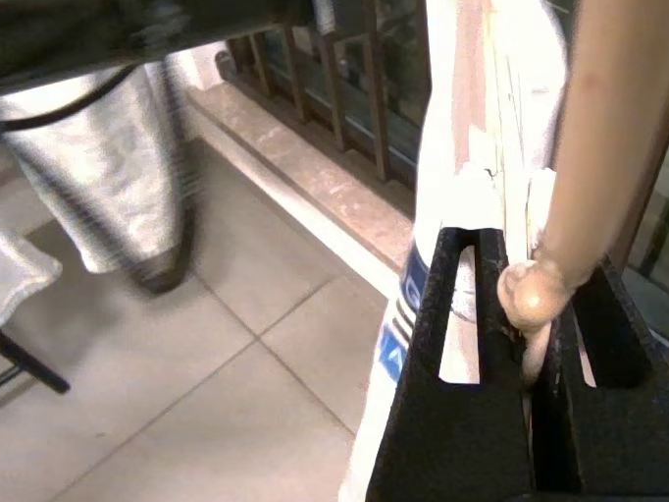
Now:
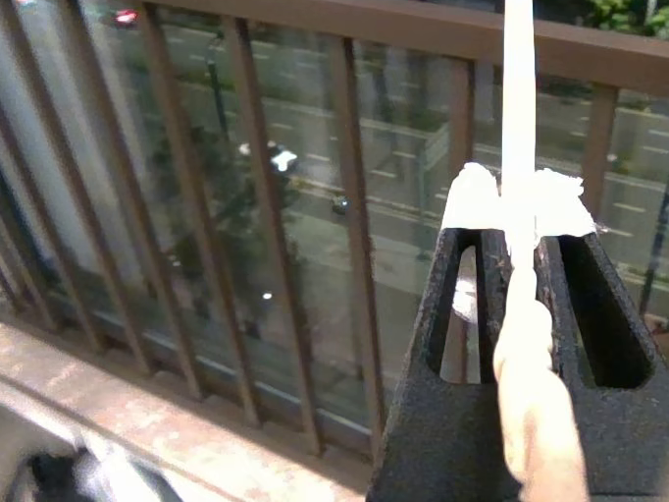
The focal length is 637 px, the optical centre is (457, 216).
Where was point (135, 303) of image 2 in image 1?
[342, 89]
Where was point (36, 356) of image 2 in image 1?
[250, 113]
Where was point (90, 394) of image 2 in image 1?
[291, 156]
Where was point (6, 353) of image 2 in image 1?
[226, 106]
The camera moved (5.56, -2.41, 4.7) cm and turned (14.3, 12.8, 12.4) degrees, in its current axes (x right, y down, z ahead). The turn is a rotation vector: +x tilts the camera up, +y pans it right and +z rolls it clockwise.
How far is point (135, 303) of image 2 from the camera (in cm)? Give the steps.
Same point in image 1: (342, 89)
Lens distortion: small
Corrected for the turn = (342, 89) rotated by (-14.3, -12.8, -12.4) degrees = (180, 291)
Parallax in x = 180 − 135 = 45 px
Pixels from centre = 180 − 457 = -277 px
Depth = (focal length × move right − pixels from centre × move ahead) / parallax = (637 × 5.56 − (-277) × 4.7) / 45 = (3541.72 − (-1301.9)) / 45 = 4843.62 / 45 = 107.6 cm
